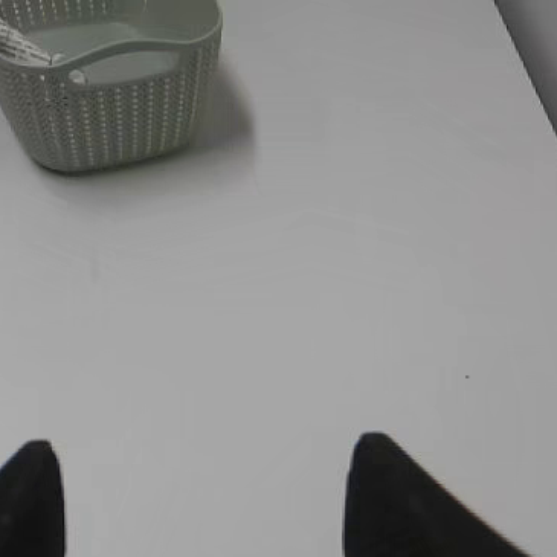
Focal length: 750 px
Is the basket at pixel (119, 98) right of the gripper or left of it?
left
Gripper-frame vertical error to the basket at pixel (119, 98)? Give it in m.
0.018 m up
Still short of the basket at pixel (119, 98) after the jaws advance 0.8 m straight ahead?
no
